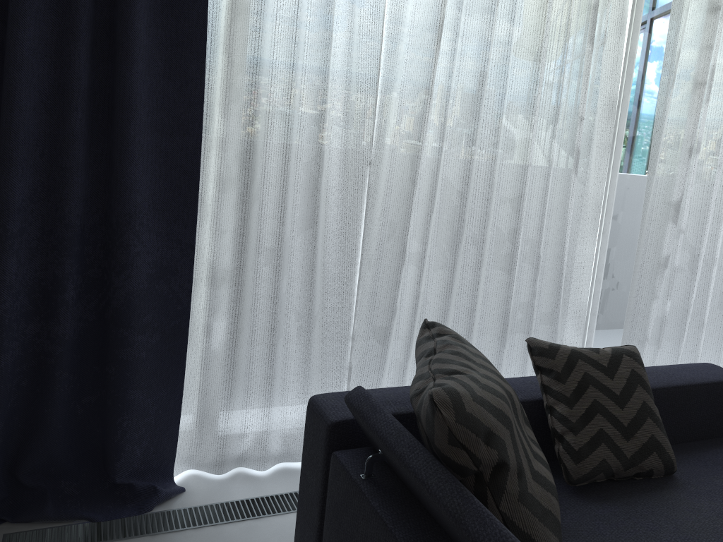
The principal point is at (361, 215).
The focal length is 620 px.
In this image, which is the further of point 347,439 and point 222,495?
point 222,495

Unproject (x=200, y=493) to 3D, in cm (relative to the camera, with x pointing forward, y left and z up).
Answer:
(205, 53, -91)

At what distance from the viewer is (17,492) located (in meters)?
1.87

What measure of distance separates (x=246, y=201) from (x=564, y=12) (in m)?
1.45

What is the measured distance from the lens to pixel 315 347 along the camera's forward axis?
2224 millimetres

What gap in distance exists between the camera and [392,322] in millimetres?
2300

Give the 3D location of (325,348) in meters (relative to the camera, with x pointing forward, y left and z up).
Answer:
(2.26, 0.13, -0.49)

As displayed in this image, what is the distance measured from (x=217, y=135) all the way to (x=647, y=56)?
2.04 meters

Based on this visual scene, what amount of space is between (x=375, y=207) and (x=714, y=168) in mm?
1652

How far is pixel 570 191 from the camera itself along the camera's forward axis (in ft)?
8.36

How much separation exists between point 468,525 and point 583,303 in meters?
1.86

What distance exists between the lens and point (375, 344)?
2325 mm

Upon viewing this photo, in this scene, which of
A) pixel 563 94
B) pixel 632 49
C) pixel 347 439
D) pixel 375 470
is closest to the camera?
pixel 375 470

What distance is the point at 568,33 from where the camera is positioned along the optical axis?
2450 millimetres

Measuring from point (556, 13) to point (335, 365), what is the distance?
5.30ft

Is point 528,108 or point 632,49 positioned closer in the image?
point 528,108

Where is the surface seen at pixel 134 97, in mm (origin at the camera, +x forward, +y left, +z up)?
(1776, 646, 335)

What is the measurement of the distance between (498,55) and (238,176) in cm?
110

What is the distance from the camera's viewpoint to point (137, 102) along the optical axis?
1.78 m

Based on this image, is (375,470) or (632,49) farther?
(632,49)

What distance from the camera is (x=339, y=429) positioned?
1.57 metres

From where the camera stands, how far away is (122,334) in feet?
6.13

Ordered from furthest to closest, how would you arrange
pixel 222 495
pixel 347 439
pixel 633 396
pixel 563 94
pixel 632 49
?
pixel 632 49 > pixel 563 94 > pixel 222 495 > pixel 633 396 > pixel 347 439
